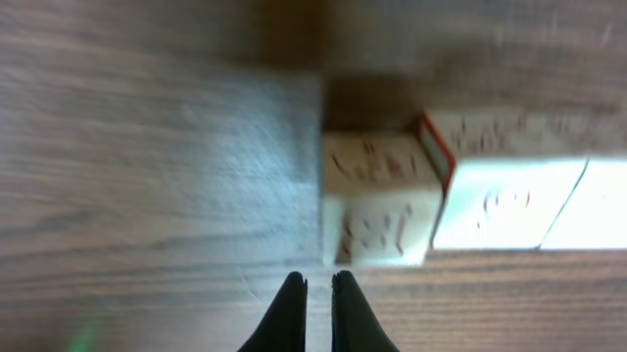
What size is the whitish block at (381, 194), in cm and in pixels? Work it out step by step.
Physical span ≈ 3.9 cm
Opposite edges: (381, 134), (381, 265)
Span in the image = 265 - 134 = 131 px
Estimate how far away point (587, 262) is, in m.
0.139
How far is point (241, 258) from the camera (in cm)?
13.6
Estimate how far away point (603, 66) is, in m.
0.088
